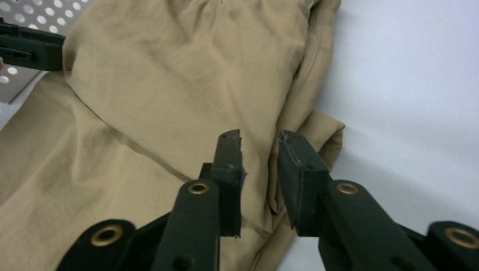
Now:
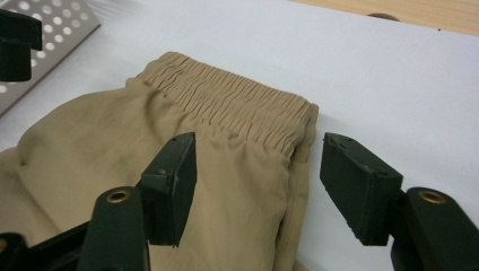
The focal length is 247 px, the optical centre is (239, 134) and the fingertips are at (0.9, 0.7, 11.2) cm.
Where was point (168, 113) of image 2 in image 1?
[190, 5]
